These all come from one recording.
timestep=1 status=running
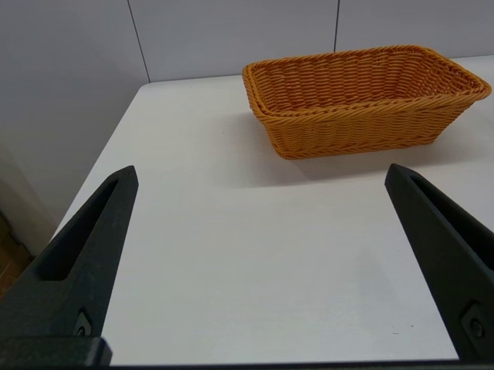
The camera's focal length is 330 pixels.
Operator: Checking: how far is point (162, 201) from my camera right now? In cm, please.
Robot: 42.1
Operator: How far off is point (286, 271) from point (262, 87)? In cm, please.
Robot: 32.1
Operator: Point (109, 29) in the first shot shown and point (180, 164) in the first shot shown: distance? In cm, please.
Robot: 35.8
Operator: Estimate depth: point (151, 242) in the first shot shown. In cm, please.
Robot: 37.1
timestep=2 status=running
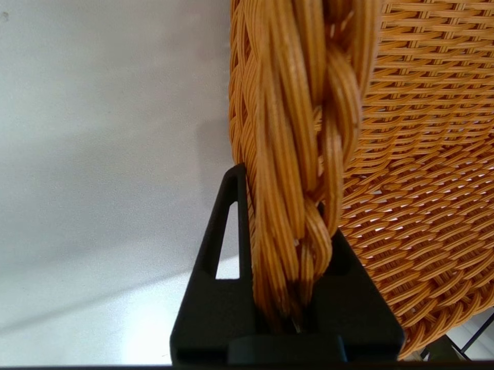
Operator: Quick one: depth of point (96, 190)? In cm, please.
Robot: 16.6
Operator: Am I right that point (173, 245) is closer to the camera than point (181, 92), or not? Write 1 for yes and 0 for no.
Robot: 0
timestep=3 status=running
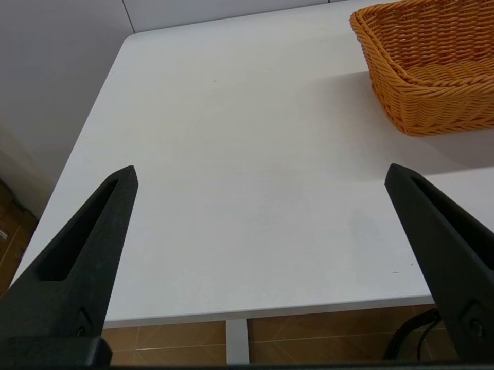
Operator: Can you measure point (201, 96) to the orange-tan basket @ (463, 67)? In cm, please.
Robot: 36.6
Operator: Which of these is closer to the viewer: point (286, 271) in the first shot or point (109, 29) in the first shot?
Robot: point (286, 271) in the first shot
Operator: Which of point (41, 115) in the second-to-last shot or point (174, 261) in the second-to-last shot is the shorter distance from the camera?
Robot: point (41, 115) in the second-to-last shot
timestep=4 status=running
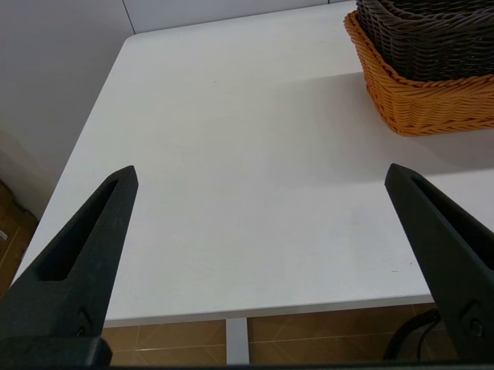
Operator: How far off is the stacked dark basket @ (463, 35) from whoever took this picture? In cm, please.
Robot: 31.6
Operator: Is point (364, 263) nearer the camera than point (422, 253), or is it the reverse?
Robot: point (422, 253)
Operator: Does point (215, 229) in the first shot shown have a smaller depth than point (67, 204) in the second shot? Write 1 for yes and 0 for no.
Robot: 0
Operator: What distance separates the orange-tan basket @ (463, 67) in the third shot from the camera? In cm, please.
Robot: 45.7
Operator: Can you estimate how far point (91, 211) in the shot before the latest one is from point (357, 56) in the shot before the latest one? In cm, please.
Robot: 51.7
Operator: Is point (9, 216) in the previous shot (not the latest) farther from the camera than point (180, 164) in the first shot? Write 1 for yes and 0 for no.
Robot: 1
